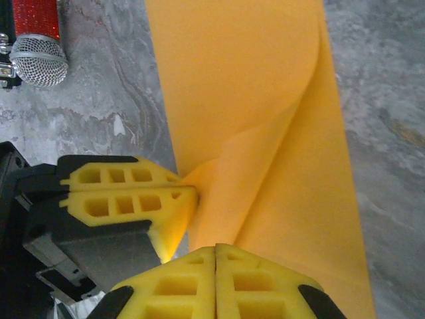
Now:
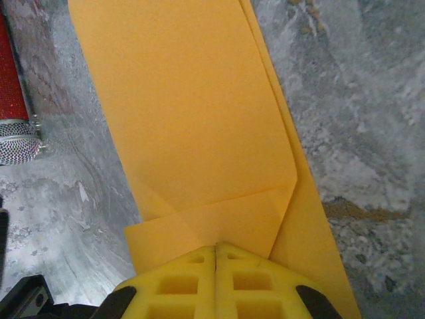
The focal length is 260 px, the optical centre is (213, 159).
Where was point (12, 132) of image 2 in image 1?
[43, 50]
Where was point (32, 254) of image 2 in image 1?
hidden
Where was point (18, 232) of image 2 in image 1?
hidden
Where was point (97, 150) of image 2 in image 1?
[159, 81]
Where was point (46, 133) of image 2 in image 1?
[80, 59]
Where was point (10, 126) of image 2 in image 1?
[42, 43]
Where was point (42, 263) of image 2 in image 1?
hidden
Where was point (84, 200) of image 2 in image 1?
[117, 134]
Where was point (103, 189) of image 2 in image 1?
[153, 123]
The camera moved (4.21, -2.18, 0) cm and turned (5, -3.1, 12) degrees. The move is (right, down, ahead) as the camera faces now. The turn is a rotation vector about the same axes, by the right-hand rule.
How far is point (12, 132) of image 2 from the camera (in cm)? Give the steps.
Same point in image 1: (43, 50)
Lens distortion: small
Without the rotation = (43, 50) rotated by (-5, 3.1, -12) degrees = (51, 112)
Shift in x = 51 - 12 = 39 px
Pixels from centre = 51 - 213 = -162 px
Depth = (focal length · move right - pixels from centre · move ahead) / shift = (260 · 4.21 - (-162) · 0) / 39 = (1094.6 - 0) / 39 = 1094.6 / 39 = 28.1 cm
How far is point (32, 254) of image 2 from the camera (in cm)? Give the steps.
Same point in image 1: hidden, so can't triangulate
Estimated depth ≈ 63.2 cm
